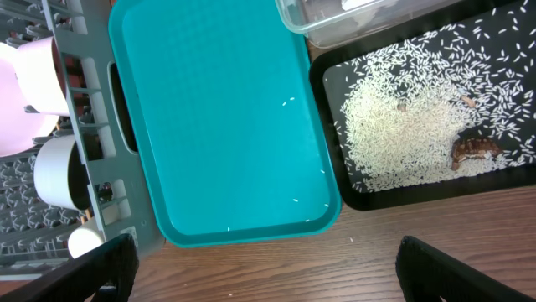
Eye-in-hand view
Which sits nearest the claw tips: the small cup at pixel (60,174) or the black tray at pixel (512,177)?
The nearer one: the black tray.

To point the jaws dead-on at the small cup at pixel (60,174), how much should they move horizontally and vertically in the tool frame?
The in-plane displacement from the gripper axis to the small cup at pixel (60,174) amounts to 269 mm to the left and 105 mm down.

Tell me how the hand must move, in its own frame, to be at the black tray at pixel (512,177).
You'd move 255 mm to the right, 70 mm down and 172 mm forward.

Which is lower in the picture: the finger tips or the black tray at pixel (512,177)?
The finger tips are lower in the picture.

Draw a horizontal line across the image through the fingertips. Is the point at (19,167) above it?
Yes.

